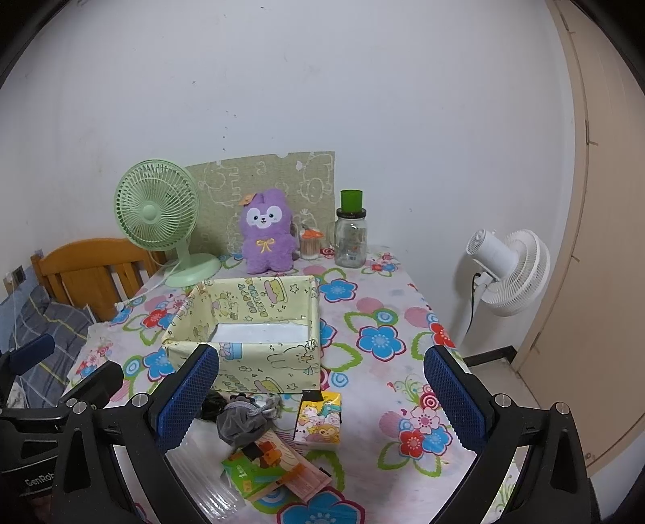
**Question:** I want to know how far the spot at (109,274) is from the camera. Give it in cm.
**Answer:** Approximately 70.0 cm.

**Question:** What's the 3D distance the spot at (109,274) to the spot at (477,390)? Give it in cm.
**Answer:** Roughly 107.6 cm in a straight line.

**Question:** Estimate the true distance between the spot at (316,231) and the spot at (192,234). Give it in cm.
**Answer:** Around 39.0 cm.

